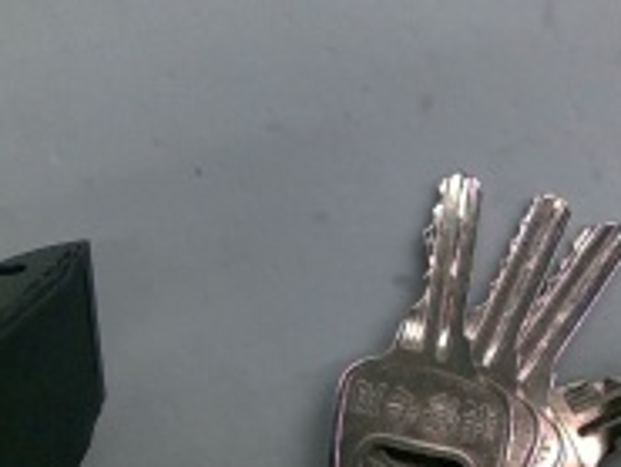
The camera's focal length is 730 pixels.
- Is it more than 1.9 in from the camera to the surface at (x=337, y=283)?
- yes
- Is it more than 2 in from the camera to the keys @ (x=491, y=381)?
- yes
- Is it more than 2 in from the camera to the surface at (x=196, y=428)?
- yes
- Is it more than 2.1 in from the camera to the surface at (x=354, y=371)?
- yes
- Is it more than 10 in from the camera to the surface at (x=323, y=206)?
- no
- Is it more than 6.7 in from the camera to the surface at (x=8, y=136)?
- no
